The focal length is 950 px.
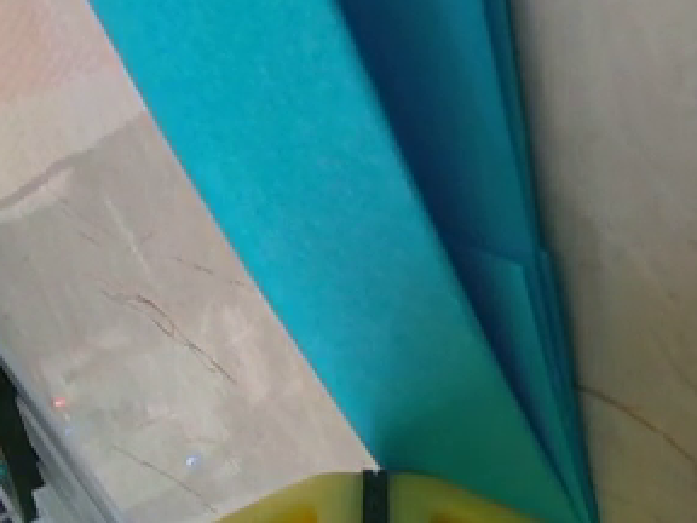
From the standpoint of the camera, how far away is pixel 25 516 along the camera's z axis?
357mm

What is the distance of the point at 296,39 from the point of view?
71mm

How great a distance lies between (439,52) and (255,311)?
6.0 cm

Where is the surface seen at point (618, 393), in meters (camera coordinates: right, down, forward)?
(0.019, 0.009, 0.067)

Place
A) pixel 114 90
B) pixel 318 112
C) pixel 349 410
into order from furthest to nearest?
pixel 114 90
pixel 349 410
pixel 318 112

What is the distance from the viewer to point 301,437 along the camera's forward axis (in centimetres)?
12.1

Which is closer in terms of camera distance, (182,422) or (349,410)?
(349,410)

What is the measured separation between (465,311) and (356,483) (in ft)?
0.081

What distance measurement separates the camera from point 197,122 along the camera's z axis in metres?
0.093

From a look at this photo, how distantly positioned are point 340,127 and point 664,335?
2.8 cm

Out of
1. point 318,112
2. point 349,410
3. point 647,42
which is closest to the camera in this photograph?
point 647,42

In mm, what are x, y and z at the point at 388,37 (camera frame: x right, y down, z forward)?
(3, -16, 66)

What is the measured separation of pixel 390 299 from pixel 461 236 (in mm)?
12

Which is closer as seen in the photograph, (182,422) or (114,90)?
(114,90)

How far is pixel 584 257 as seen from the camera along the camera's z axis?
2.52 inches

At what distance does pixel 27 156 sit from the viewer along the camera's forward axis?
180mm

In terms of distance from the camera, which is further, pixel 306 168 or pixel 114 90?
pixel 114 90

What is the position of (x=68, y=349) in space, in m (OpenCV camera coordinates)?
(-0.063, 0.020, 0.220)

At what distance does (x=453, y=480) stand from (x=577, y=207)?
1.39 inches

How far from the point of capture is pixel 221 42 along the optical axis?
80 millimetres

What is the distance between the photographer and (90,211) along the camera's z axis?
0.523 ft

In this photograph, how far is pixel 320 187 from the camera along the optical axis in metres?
0.080

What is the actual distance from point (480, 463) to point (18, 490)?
30.0 cm
